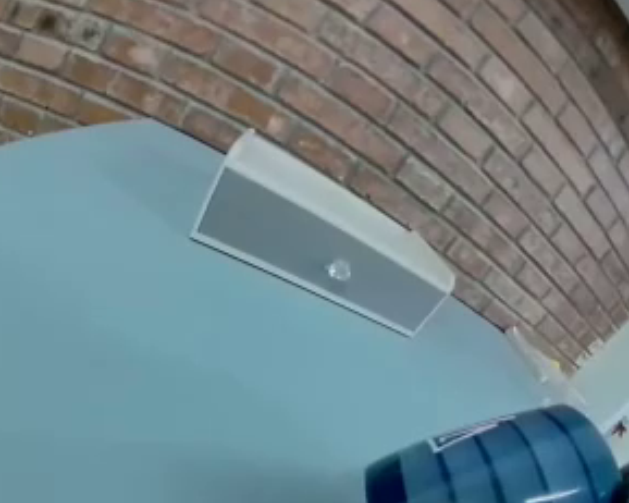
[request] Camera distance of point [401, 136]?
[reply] 22.4in
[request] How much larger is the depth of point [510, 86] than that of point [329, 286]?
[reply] 9.1in
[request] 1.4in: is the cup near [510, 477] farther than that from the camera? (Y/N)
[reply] Y
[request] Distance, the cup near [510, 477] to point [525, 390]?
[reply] 18.7in
